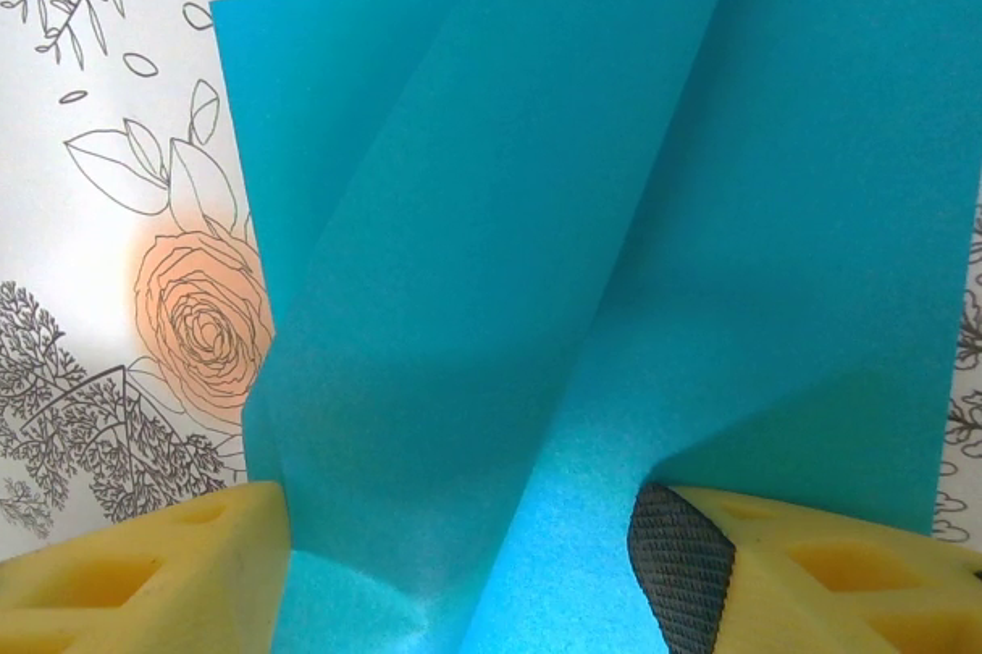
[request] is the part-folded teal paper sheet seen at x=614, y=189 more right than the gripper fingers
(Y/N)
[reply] Y.
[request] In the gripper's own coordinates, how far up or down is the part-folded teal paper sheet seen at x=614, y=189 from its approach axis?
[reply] Up 1.9 inches.
